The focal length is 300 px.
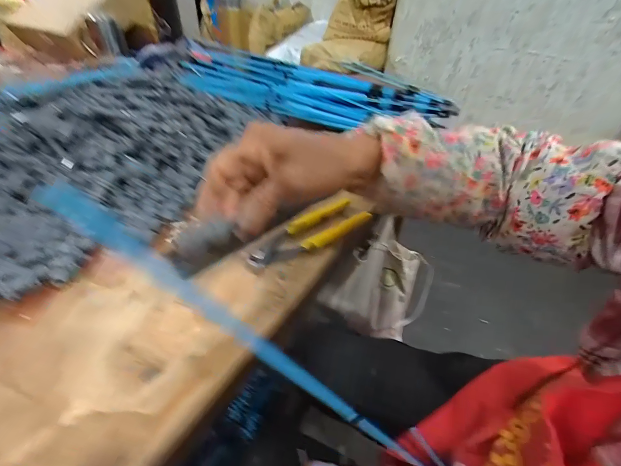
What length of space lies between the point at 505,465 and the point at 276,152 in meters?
0.364

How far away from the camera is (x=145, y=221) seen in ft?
1.140

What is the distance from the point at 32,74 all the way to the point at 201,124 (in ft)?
2.121

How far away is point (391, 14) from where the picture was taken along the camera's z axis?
81.88 inches

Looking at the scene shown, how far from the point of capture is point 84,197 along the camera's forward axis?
1.167ft

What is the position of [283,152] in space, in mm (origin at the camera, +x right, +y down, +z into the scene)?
(-20, -59, 220)

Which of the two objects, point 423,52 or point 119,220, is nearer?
point 119,220

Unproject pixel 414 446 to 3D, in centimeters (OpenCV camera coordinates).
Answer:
(12.7, 26.1, 37.0)

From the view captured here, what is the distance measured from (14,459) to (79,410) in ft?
0.126

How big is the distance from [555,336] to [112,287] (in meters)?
1.382

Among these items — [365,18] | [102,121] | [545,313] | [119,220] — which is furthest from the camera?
[365,18]

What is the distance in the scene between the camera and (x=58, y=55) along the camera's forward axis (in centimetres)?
86.7

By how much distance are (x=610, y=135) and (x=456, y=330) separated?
168.3 centimetres

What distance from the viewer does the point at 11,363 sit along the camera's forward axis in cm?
24.4

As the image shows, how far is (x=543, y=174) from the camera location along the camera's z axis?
0.871ft

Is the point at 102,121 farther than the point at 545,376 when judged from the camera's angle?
Yes

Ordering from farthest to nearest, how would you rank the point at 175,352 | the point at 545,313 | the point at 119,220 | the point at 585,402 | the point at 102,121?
the point at 545,313 → the point at 102,121 → the point at 119,220 → the point at 175,352 → the point at 585,402

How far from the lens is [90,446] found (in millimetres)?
206

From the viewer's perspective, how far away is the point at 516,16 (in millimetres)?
1933

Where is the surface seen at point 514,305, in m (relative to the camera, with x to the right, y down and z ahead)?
(0.765, 0.273, 1.135)

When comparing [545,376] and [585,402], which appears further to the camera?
[545,376]

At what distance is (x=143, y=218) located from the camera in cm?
34.9

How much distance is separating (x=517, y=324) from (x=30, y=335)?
1367 millimetres
